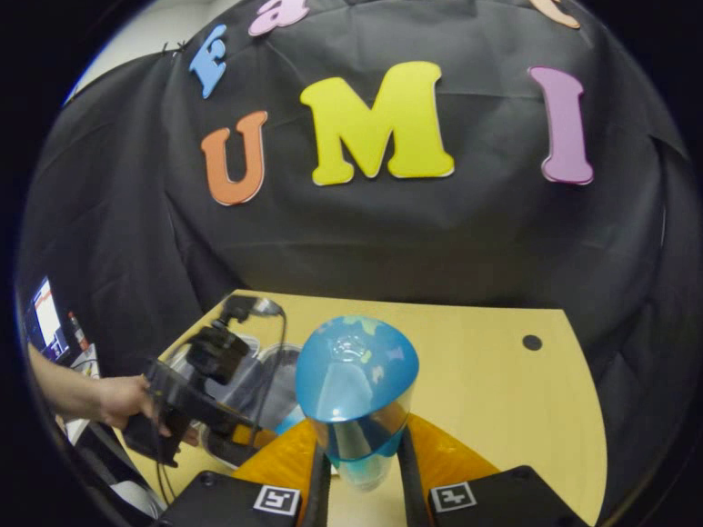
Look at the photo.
1. Point (257,150) vs point (439,508), which is nearer the lens?
point (439,508)
2. Camera distance of point (472,508)?
around 4.9 cm
3. I want to know how far point (257,150) is from point (472,508).
around 93.0 cm
4. depth of point (428,515)
around 5.2 cm
5. Less than 14 cm from the camera: is that where point (285,492) is? Return a boolean.
true
